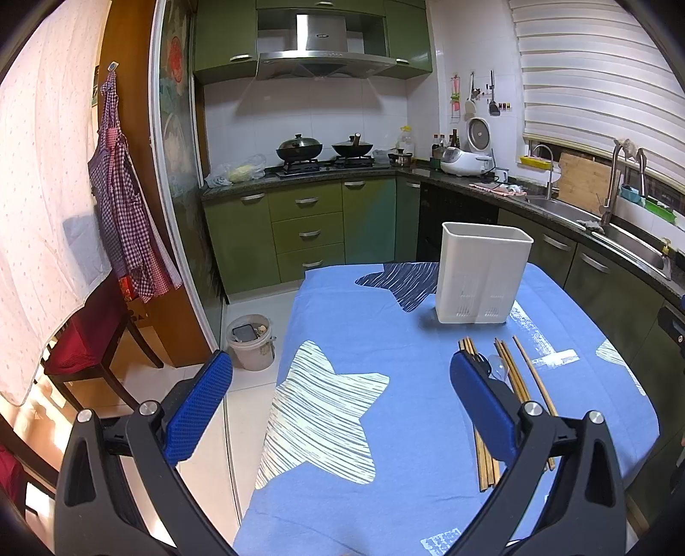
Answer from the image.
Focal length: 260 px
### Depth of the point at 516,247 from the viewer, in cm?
32.3

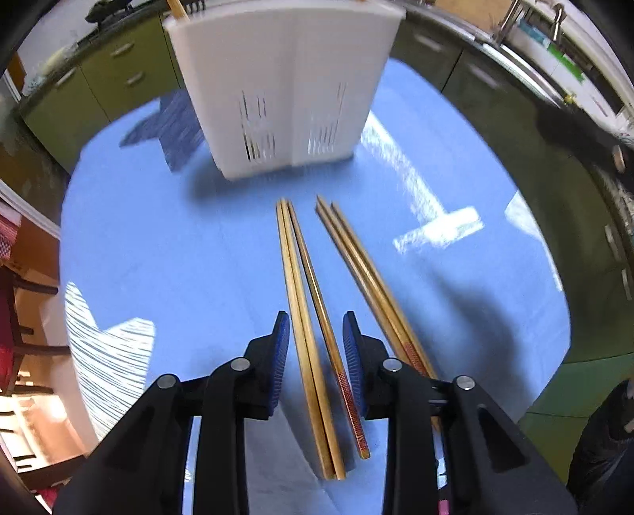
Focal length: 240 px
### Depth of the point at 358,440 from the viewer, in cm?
15.0

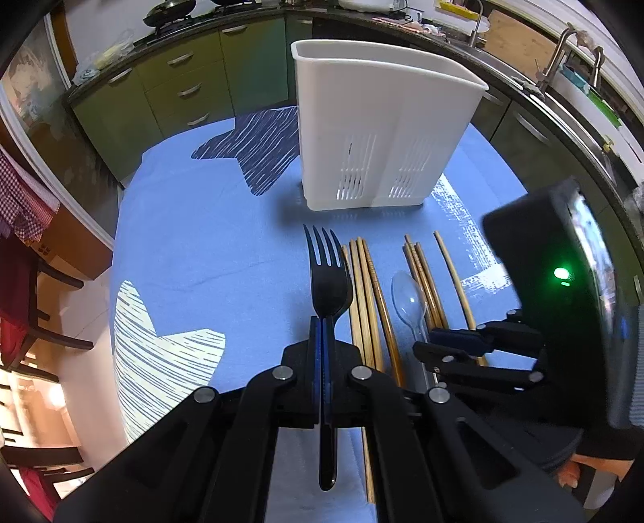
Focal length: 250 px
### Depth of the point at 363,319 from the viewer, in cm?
20.2

